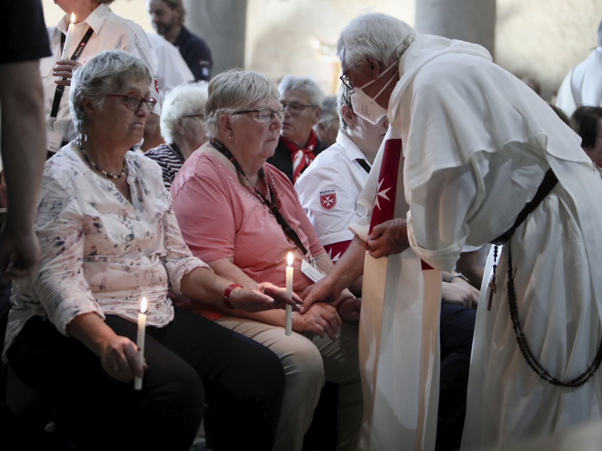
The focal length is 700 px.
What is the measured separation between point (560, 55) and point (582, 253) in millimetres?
7350

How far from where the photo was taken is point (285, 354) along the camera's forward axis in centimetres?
245

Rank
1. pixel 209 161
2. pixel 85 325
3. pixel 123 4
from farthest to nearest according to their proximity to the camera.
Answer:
1. pixel 123 4
2. pixel 209 161
3. pixel 85 325

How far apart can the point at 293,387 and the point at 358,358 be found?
0.50 meters

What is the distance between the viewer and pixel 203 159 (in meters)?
2.80

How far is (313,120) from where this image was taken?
15.6ft

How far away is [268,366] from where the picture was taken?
228 centimetres

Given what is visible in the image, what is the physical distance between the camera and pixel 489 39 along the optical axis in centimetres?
743

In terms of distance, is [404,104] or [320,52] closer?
[404,104]

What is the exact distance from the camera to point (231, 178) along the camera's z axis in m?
2.79

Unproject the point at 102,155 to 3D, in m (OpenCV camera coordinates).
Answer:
(-0.66, -0.23, 2.33)

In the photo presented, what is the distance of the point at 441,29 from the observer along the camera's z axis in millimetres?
7198

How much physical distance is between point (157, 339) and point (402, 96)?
1.15 m

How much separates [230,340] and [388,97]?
1030 mm

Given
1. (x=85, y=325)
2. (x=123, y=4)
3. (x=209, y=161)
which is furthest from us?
(x=123, y=4)

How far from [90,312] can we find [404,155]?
1.08 m

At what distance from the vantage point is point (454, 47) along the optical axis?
2.33 metres

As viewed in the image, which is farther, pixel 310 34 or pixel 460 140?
pixel 310 34

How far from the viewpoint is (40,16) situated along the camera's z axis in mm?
1571

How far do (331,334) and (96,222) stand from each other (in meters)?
1.03

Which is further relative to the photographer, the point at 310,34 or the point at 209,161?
the point at 310,34

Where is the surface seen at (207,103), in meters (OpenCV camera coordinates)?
(-0.40, -0.52, 2.99)

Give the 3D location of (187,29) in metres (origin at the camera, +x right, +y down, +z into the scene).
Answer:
(-1.05, -1.81, 6.46)
